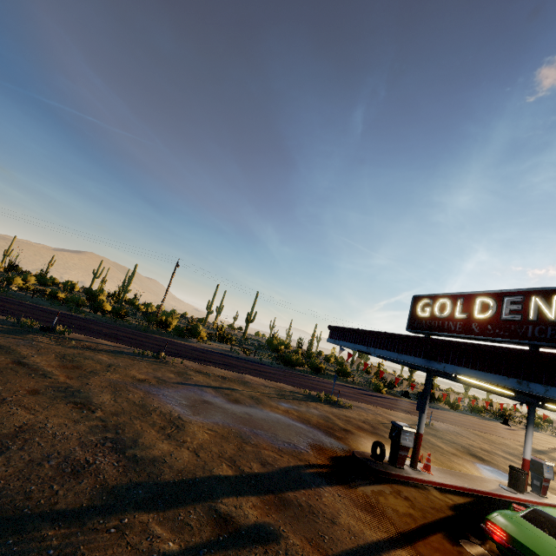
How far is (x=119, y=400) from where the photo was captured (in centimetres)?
970

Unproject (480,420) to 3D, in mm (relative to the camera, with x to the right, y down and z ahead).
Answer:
(26200, 18346, 35906)

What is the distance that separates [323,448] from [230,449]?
433cm

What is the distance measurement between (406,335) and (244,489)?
6.05m

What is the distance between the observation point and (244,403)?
13562mm

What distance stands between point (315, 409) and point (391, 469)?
636 cm

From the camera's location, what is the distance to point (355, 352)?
63.4 metres

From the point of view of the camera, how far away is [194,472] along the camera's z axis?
6.67 m

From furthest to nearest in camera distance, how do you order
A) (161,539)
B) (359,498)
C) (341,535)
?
(359,498) → (341,535) → (161,539)

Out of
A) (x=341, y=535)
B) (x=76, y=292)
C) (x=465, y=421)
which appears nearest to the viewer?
(x=341, y=535)

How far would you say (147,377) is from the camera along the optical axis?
13.1 meters

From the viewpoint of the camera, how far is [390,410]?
74.7ft

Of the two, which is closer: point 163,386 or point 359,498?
point 359,498

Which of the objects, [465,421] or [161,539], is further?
[465,421]

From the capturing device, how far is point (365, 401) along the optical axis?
23375mm

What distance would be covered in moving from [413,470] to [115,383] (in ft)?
40.3

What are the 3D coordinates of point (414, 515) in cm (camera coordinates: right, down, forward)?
(385, 668, 781)

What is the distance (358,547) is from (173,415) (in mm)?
6639

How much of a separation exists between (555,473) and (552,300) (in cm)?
2028

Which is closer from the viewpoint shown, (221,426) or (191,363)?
(221,426)

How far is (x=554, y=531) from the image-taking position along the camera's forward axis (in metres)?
6.48

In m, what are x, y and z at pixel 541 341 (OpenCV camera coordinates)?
(6.71, 1.62, 7.07)

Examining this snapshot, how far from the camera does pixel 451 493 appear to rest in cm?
1031
